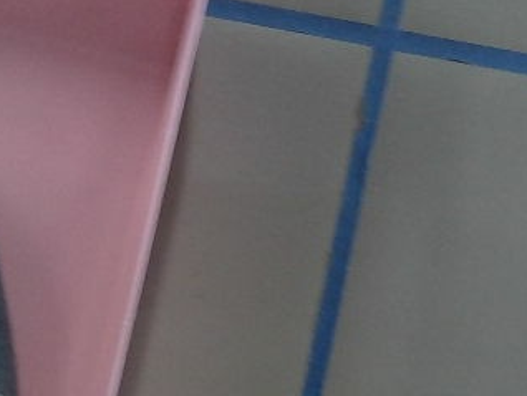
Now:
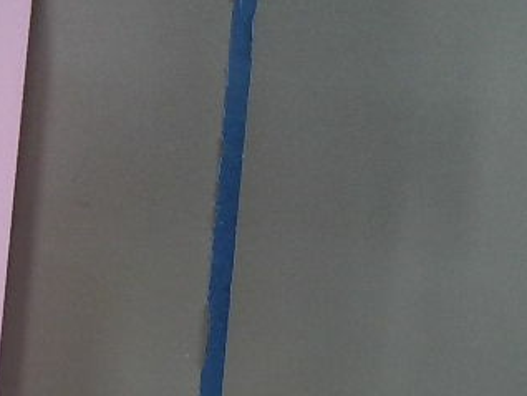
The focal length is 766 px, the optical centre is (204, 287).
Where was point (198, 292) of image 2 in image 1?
[295, 387]
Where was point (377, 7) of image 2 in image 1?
[478, 152]
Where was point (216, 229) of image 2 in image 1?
[317, 332]
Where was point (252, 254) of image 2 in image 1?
[348, 357]
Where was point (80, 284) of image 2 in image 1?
[190, 369]
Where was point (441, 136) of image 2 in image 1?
[525, 270]
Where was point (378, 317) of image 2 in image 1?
out of view
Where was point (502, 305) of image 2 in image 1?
out of view
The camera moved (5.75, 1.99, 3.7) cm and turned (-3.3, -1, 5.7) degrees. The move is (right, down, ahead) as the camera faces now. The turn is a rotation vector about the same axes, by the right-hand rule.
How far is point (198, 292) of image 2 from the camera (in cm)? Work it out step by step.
Match in image 1: (295, 387)
Lens distortion: small
With the camera's turn undone = (295, 387) rotated by (3.3, 1, -5.7) degrees = (315, 333)
Disparity in x = 315 - 198 = 117 px
Pixels from centre = 315 - 204 = 111 px
Depth = (focal length * move right - pixels from centre * move ahead) / disparity = (766 * 5.75 - 111 * 3.7) / 117 = (4404.5 - 410.7) / 117 = 3993.8 / 117 = 34.1 cm
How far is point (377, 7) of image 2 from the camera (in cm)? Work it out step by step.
Match in image 1: (478, 152)
Lens distortion: small
With the camera's turn undone = (478, 152) rotated by (3.3, 1, -5.7) degrees = (480, 77)
Disparity in x = 480 - 377 = 103 px
Pixels from centre = 480 - 204 = 276 px
Depth = (focal length * move right - pixels from centre * move ahead) / disparity = (766 * 5.75 - 276 * 3.7) / 103 = (4404.5 - 1021.2) / 103 = 3383.3 / 103 = 32.8 cm
